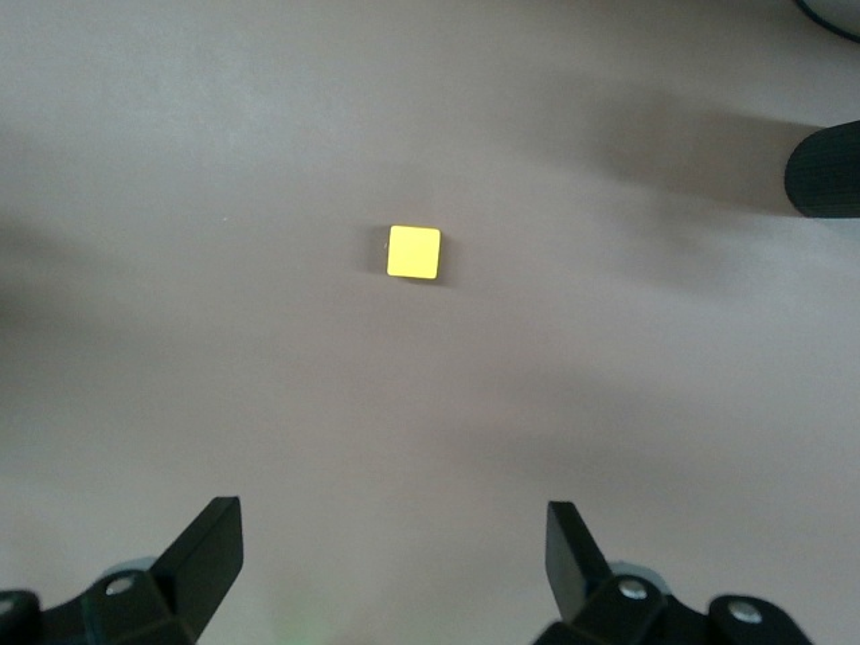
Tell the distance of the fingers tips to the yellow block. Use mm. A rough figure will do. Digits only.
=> 384
